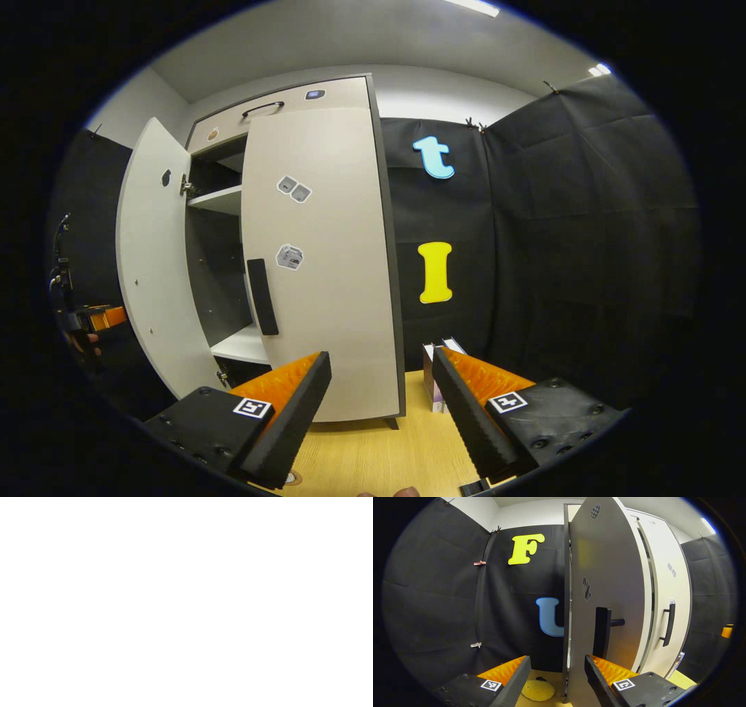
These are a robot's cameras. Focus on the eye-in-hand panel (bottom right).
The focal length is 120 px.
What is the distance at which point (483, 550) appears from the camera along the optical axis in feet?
2.72

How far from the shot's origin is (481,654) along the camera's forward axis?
0.72 metres

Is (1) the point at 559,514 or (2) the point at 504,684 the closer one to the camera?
(2) the point at 504,684

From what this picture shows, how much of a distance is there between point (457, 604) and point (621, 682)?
907 mm

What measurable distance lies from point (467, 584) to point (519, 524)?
0.85m

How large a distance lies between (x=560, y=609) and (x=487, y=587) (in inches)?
24.29

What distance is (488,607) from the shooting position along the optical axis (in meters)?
0.81

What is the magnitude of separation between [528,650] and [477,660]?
17.48 inches

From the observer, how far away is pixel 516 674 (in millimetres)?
92

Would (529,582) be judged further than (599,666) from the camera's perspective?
Yes

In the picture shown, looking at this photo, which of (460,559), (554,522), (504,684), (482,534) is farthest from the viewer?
(554,522)

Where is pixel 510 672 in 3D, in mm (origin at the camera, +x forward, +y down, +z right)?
(94, 82, -50)

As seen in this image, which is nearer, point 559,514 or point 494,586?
point 494,586

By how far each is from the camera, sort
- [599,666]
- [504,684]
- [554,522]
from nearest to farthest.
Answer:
[504,684] < [599,666] < [554,522]

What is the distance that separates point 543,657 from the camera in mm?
850

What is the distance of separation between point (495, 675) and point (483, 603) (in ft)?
2.93

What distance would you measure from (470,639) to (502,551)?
2.825 feet

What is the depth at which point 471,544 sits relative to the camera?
67.0cm

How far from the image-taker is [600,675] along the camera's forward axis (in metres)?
0.09

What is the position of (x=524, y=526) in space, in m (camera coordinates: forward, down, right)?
(0.928, -0.848, -0.346)

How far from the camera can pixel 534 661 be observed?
0.84 meters

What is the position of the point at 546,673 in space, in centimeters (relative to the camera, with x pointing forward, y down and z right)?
(77.8, 64.1, -9.5)

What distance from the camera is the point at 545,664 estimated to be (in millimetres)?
846
